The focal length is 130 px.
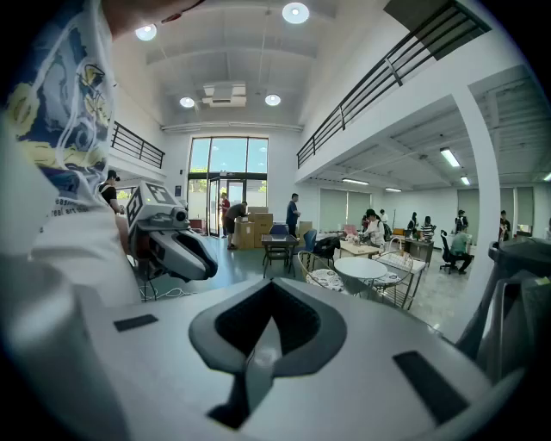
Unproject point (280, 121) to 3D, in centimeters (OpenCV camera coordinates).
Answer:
(29.7, -414.6, 465.6)

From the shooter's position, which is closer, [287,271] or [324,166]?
[287,271]

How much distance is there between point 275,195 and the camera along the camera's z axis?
5354 millimetres

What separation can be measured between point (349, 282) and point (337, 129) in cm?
354.7

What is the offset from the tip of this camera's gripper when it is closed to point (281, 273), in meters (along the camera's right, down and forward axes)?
(0.175, 0.919, 2.284)

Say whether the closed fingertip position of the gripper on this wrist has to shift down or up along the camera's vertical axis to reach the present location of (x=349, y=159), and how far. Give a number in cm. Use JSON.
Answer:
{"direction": "up", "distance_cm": 181.5}

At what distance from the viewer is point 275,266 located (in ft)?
8.85

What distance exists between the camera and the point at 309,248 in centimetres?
254.5

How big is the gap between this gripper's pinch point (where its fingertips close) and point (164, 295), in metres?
2.27

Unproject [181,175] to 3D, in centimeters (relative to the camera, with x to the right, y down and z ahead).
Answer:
(-378.8, -193.8, 461.6)

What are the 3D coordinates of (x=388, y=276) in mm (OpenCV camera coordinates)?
(1166, 544, 1016)

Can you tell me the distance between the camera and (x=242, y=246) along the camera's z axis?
382.3 centimetres

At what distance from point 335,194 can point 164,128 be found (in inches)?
329.48

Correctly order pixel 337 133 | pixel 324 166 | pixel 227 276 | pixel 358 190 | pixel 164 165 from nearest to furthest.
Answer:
pixel 227 276
pixel 337 133
pixel 324 166
pixel 164 165
pixel 358 190

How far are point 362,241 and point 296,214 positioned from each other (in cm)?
235.0

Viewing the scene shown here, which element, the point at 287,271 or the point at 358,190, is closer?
the point at 287,271

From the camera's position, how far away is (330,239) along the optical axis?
2.55 m

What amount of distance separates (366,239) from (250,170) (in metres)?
4.83

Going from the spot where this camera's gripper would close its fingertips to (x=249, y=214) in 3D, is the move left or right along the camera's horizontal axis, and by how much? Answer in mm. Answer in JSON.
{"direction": "left", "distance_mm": 746}

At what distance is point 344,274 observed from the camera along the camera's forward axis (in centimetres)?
102.5

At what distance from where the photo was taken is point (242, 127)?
4835 mm

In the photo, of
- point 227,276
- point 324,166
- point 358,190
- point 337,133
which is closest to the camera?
point 227,276

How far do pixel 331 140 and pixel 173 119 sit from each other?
20.739ft

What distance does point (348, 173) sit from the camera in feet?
12.76

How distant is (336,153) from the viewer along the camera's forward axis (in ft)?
9.46

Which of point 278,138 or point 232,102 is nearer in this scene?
point 232,102

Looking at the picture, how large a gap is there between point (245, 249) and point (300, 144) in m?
4.95
